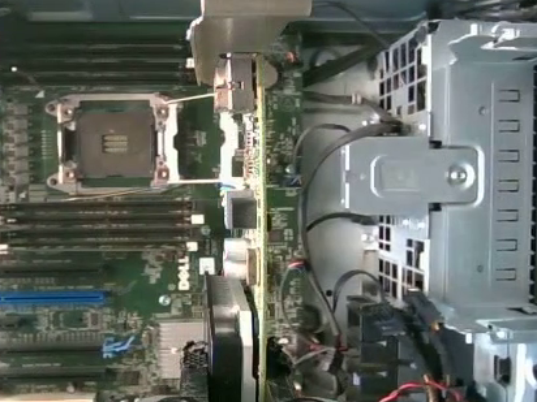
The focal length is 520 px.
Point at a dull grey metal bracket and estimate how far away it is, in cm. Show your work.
Location: (396, 174)
Endpoints: (346, 177), (478, 173)
Span in the image = √((478 - 346)² + (177 - 173)²) = 132 px
Actual span ≈ 8.4 cm
Distance from the camera = focal length × actual span / span in the image = 520 × 8.4 / 132 = 33.1 cm
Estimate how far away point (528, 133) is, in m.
0.321
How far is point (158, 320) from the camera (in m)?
0.398
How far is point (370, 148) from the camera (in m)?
0.318
